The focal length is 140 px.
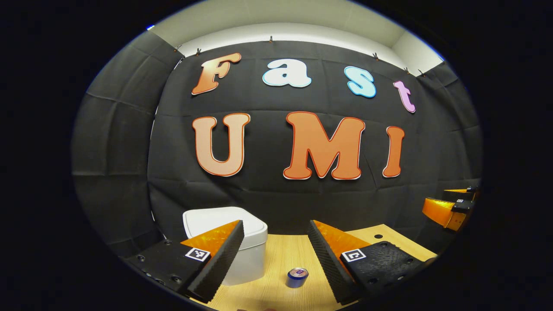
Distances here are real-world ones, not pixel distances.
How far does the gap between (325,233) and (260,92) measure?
68.0 centimetres

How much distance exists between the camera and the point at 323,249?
8.1 cm

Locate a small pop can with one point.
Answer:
[297,277]

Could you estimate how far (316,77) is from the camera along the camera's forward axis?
58.8 centimetres

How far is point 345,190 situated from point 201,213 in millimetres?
617

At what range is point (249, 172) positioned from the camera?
0.597 metres

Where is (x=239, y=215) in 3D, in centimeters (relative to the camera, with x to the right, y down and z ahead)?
(-12.1, 22.1, 40.5)

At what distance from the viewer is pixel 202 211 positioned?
388 millimetres

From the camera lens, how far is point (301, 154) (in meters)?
0.582

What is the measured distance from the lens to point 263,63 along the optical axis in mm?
608

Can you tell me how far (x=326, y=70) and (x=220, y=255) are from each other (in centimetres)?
87.0

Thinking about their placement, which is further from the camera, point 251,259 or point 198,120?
point 198,120

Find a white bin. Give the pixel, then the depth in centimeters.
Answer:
[251,258], 28.5 centimeters

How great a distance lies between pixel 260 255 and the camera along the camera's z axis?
0.304 metres

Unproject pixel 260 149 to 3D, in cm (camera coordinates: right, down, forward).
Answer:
(-6.9, -3.6, 59.5)

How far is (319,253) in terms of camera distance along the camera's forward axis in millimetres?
88

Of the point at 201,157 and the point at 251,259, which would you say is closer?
the point at 251,259

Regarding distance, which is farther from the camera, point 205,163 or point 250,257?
point 205,163

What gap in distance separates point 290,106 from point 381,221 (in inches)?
37.36
